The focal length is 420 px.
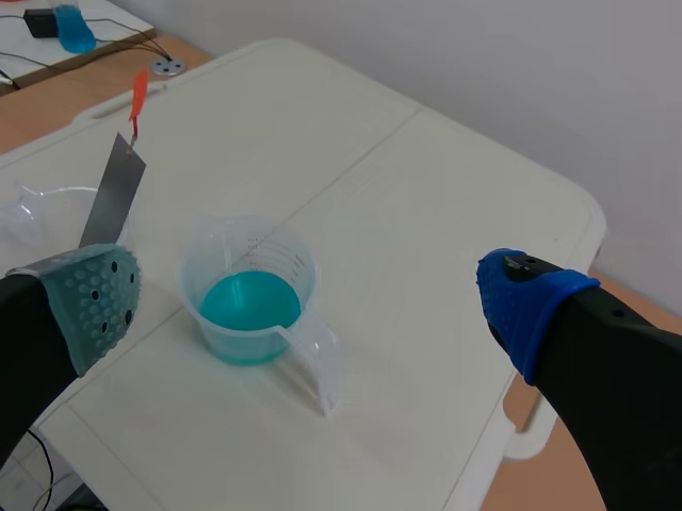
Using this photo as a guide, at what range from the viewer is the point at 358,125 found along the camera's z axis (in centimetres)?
53.4

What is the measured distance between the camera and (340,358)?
1.097 feet

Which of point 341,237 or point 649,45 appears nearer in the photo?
point 341,237

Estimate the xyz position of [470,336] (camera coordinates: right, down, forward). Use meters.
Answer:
(0.111, 0.076, 0.375)

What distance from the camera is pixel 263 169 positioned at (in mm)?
464

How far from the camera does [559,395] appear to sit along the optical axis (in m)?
0.087

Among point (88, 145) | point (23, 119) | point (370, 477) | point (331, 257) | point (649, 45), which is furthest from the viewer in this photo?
point (23, 119)

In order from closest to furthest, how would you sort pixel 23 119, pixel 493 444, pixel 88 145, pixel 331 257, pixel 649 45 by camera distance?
1. pixel 493 444
2. pixel 331 257
3. pixel 88 145
4. pixel 649 45
5. pixel 23 119

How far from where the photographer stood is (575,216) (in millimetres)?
490

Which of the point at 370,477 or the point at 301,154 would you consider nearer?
the point at 370,477

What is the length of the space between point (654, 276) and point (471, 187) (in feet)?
1.372

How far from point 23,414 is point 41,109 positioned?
3.022 feet

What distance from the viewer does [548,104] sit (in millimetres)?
613

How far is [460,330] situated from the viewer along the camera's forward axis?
37.7 centimetres

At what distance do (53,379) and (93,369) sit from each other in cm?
26.8

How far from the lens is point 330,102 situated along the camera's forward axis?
1.820 ft

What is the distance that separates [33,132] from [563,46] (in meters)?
0.878

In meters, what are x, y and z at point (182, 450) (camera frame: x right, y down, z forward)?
(-0.115, 0.138, 0.288)

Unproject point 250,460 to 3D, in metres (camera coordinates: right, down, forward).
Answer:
(-0.067, 0.146, 0.291)

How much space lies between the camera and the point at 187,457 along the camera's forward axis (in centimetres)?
28.6

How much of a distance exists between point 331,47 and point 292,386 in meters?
0.658

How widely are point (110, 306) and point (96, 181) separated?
38.8 centimetres

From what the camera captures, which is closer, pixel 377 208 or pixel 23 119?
pixel 377 208
